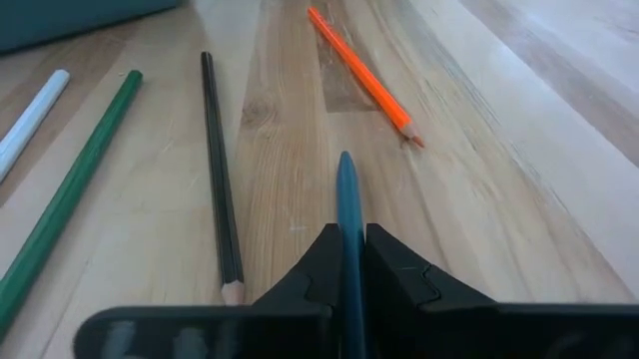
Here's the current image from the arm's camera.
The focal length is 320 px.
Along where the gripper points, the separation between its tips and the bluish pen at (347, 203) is 0.3 in.
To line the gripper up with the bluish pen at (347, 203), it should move 0.0 in left and 0.3 in up.
